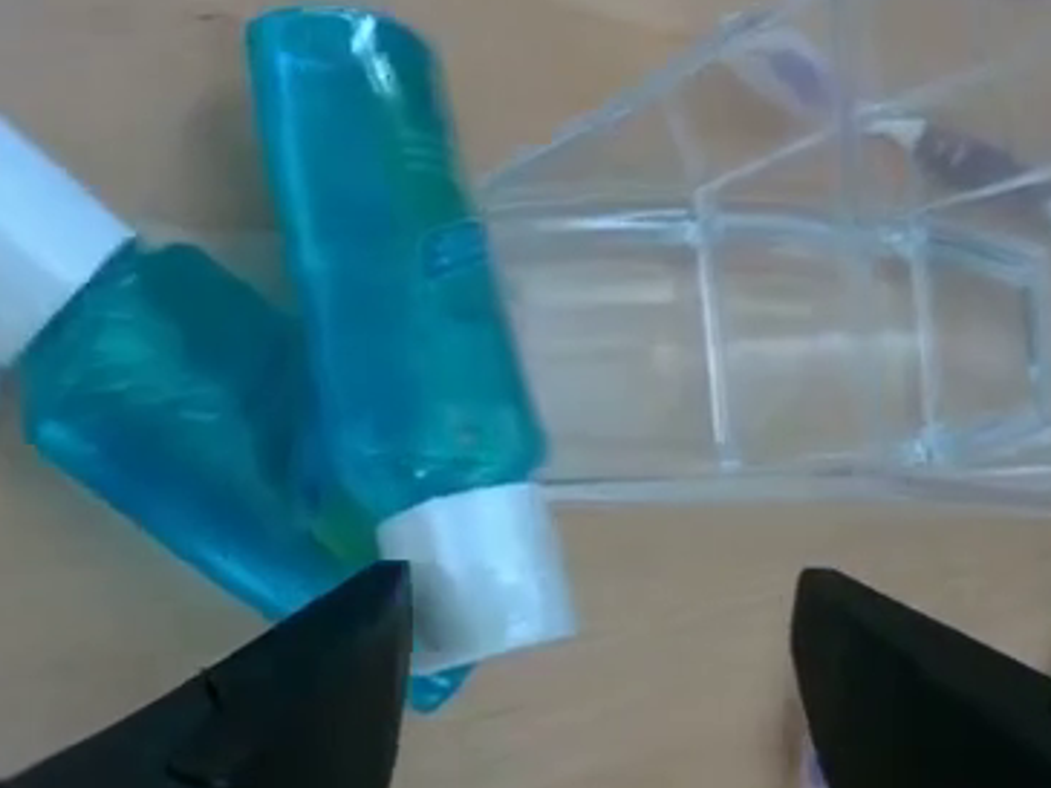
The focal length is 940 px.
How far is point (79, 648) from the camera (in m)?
0.126
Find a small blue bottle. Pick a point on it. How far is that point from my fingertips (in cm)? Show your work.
Where the fingertips would meet: at (600, 605), depth ≈ 11.0 cm
Small blue bottle: at (154, 356), depth ≈ 11.4 cm
Forward = object depth - fingertip depth = 11.4 - 11.0 = 0.4 cm
Right of the fingertips ≈ -5.4 cm
Down from the fingertips ≈ -3.0 cm
Straight-line distance = √(forward² + right² + down²) = √(0.4² + (-5.4)² + (-3.0)²) = 6.2 cm
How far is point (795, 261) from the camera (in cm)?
20.8
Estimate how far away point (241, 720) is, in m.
0.068
